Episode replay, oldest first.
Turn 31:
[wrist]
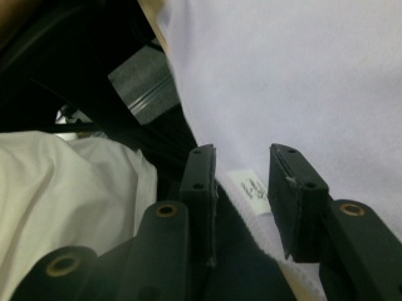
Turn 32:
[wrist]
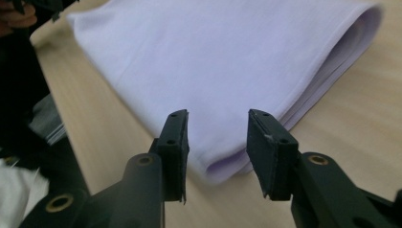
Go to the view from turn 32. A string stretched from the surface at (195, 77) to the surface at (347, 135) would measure 5.4 in.
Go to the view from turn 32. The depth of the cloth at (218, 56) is 8.5 in.
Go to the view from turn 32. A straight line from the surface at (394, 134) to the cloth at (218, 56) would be 6.0 in long.
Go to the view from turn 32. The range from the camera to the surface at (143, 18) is 11.9 in.
